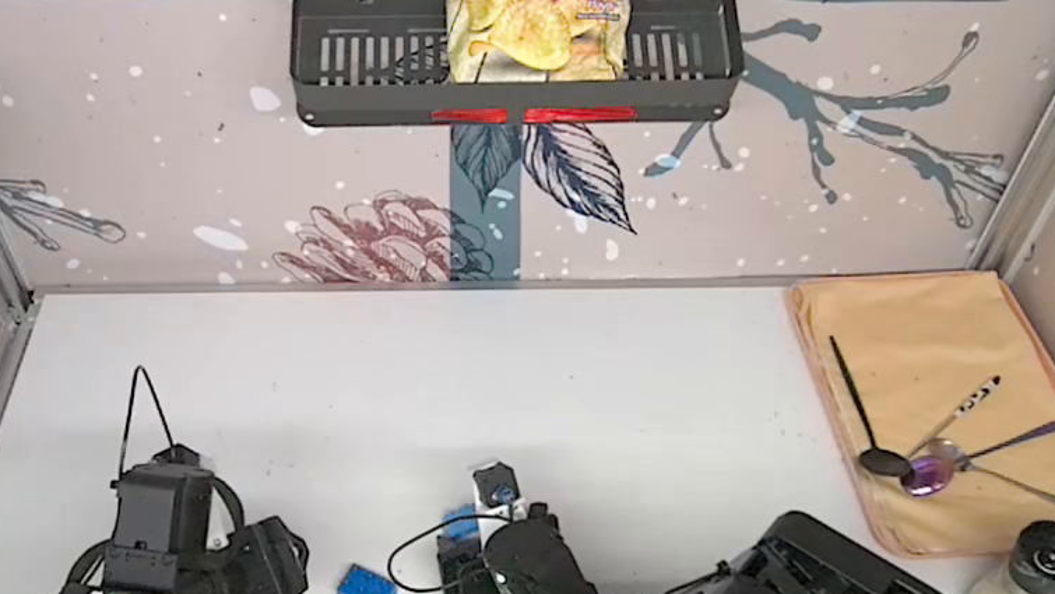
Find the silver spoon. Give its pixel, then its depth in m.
(953, 450), 1.053 m
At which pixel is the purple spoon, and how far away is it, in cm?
(927, 477), 104.8 cm
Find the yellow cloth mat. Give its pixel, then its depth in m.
(969, 425), 1.088 m
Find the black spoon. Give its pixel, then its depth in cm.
(878, 460), 106.3 cm
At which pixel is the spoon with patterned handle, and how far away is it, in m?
(977, 399), 1.105 m
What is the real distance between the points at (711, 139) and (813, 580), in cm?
66.3
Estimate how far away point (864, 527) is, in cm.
102.1
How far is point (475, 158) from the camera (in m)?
1.168
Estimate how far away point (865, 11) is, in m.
1.020
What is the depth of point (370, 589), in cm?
95.6
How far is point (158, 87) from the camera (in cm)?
108.6
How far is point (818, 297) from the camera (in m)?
1.191
